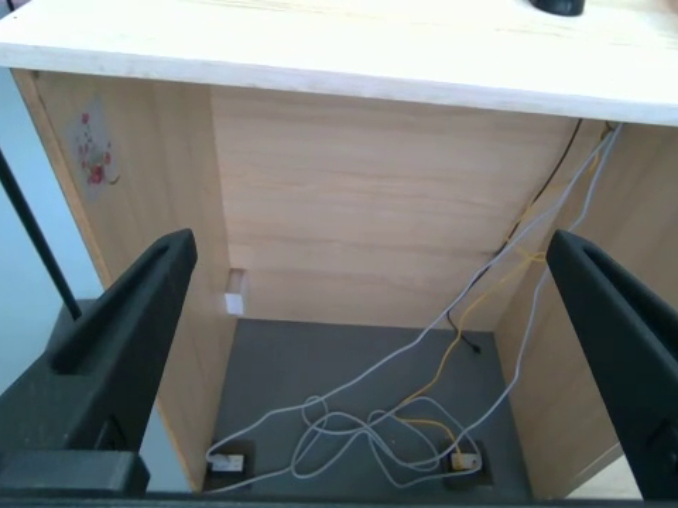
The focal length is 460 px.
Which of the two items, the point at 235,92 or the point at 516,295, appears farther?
the point at 516,295

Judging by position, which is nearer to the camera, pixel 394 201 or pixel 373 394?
pixel 394 201

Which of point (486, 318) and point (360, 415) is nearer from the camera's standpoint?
point (360, 415)

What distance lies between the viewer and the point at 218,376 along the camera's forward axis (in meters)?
1.08

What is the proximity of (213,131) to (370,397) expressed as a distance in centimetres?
71.4

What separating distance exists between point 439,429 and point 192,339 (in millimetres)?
638

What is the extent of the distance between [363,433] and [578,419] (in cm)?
46.1

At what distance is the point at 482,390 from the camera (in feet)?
3.96

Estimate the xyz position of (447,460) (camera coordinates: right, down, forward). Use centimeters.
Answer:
(24.7, 47.5, 108.8)

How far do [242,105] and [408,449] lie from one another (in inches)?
32.54

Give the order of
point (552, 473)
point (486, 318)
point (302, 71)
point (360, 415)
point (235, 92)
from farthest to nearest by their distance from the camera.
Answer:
point (486, 318)
point (360, 415)
point (552, 473)
point (235, 92)
point (302, 71)

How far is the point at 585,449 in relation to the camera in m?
0.89

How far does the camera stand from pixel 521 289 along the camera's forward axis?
3.847 feet

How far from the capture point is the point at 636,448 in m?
0.10

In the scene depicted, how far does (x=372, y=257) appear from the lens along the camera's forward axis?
3.701 ft

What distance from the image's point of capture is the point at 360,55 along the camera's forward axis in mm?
343

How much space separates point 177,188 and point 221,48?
0.40 m

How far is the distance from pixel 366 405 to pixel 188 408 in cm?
46.6

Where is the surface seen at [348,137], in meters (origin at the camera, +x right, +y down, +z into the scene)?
(0.017, -0.217, 0.904)

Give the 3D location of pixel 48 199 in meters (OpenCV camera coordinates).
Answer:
(-0.872, -0.162, 1.447)

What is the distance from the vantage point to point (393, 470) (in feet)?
3.50

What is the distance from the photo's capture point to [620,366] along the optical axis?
0.10m

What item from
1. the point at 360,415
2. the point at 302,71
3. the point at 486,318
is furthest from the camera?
the point at 486,318
